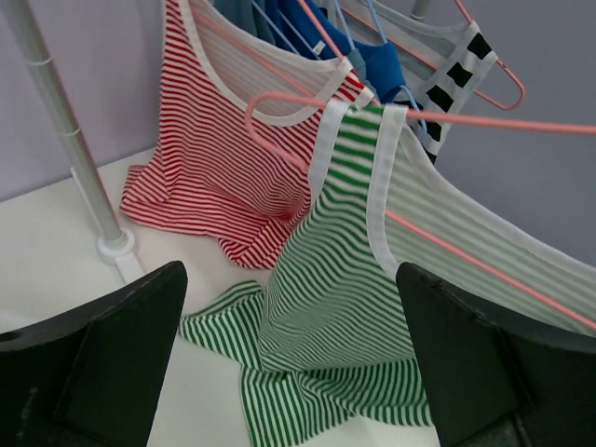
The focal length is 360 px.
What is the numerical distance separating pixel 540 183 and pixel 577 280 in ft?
1.699

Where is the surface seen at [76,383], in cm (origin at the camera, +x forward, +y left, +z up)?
(7.7, 4.8, -3.4)

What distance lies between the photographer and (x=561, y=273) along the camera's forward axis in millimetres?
226

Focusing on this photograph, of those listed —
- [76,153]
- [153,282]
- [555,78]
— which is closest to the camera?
[153,282]

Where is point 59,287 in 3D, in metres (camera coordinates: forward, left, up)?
(0.543, 0.363, -0.091)

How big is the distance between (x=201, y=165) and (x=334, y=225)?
40.4 cm

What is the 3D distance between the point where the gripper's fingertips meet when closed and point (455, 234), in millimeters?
134

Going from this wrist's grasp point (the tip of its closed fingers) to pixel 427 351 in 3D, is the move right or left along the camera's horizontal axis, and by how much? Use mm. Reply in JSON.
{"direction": "right", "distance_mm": 45}

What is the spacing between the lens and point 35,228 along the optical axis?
0.588 meters

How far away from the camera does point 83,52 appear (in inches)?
20.35

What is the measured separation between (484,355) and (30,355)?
0.094 meters

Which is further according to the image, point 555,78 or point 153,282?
point 555,78

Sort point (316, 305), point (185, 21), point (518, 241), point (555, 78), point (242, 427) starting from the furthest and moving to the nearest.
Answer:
1. point (555, 78)
2. point (242, 427)
3. point (185, 21)
4. point (316, 305)
5. point (518, 241)

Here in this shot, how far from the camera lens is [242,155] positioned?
0.540m

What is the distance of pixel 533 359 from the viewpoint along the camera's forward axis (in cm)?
6.8

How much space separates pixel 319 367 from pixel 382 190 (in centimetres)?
31.0

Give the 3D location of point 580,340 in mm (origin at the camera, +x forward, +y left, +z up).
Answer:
(75, -58, -24)

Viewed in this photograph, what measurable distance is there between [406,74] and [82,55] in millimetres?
467

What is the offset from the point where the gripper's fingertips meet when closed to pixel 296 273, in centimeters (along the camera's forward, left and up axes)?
(17.7, 0.1, -2.2)

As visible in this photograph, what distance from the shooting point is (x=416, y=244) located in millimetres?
250

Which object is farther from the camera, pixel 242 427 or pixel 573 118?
pixel 573 118

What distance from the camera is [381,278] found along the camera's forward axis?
0.276 meters

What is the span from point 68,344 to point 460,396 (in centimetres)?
9.7

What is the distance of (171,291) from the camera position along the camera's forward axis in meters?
0.134

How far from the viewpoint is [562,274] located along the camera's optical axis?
0.744 feet

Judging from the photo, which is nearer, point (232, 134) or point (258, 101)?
point (258, 101)

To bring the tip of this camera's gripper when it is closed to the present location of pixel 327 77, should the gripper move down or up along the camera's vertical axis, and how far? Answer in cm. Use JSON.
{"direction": "up", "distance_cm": 17.6}
